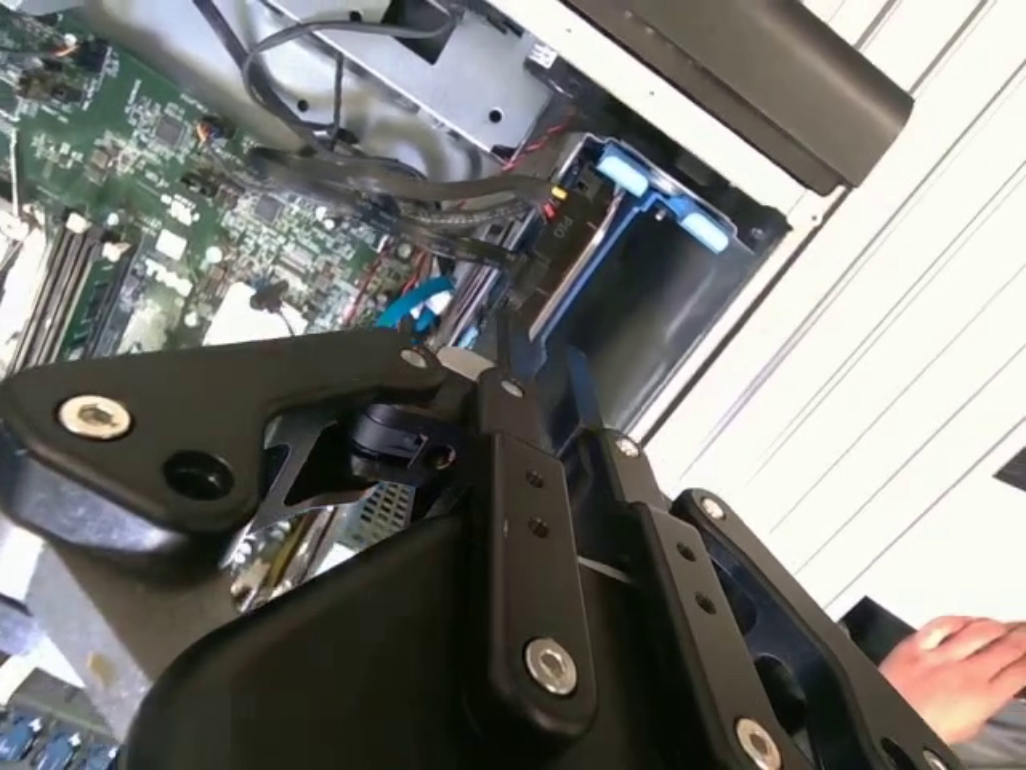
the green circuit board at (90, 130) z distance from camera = 321mm.
